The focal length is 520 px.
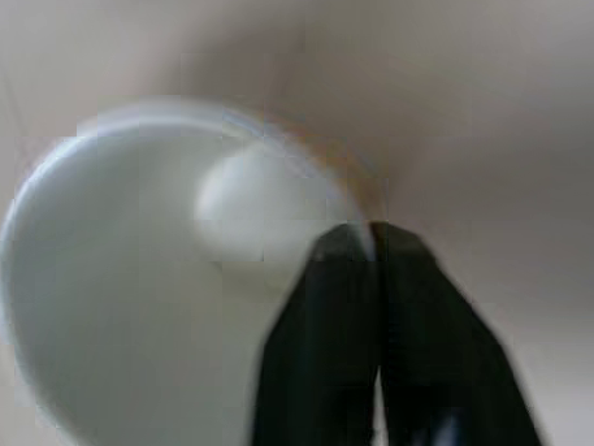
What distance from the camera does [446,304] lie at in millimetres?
71

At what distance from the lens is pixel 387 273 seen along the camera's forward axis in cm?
7.8

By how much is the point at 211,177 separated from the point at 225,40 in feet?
0.185

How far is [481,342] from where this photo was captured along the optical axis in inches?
2.68

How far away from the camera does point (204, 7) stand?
0.594 ft

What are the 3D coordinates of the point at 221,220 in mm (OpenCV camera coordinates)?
(-24, -1, 163)

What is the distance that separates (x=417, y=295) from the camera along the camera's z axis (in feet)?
0.237

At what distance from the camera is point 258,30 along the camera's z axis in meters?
0.174

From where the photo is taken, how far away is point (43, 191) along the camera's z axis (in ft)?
0.316

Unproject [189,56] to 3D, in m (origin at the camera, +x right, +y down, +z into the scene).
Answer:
(-0.040, -0.062, 0.189)

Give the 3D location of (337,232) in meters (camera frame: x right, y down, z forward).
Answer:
(0.007, 0.002, 0.089)

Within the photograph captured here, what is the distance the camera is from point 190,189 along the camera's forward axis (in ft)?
0.506

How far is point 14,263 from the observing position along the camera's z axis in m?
0.100
